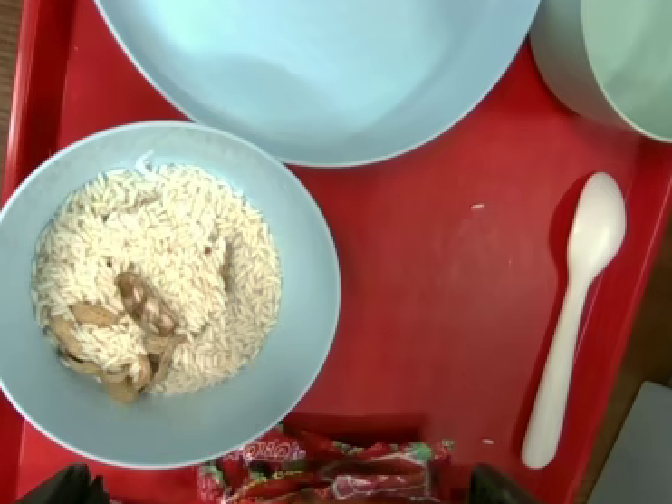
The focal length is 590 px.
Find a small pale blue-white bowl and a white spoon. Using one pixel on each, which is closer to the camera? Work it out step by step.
Small pale blue-white bowl: at (172, 430), depth ~ 22.4 cm
White spoon: at (600, 214), depth ~ 28.9 cm
Comparison: 22.4 < 28.9
Closer: small pale blue-white bowl
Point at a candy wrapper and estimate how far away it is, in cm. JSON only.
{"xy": [290, 463], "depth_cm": 26.8}
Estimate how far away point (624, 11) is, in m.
0.270
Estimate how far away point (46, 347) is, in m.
0.219
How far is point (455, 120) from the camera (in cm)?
23.7
